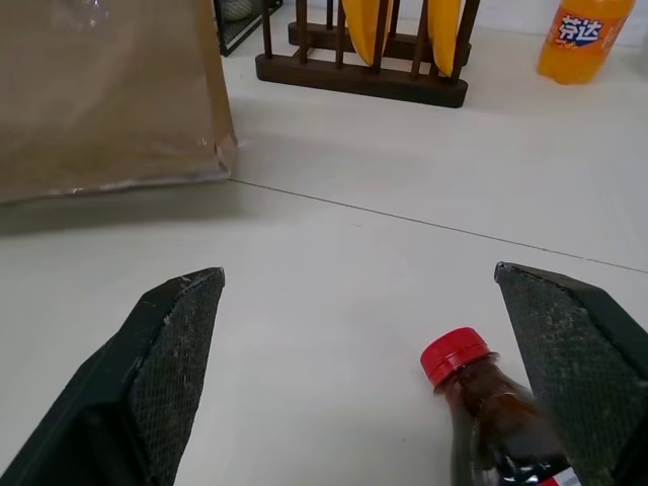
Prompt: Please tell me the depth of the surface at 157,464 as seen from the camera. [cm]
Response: 6.6 centimetres

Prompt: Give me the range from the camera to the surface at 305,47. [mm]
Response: 392 millimetres

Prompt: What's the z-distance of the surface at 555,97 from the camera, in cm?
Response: 40.0 centimetres

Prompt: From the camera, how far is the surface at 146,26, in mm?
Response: 203 millimetres

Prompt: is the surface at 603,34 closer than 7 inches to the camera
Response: no

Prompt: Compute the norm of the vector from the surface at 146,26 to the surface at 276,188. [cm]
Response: 12.7 centimetres

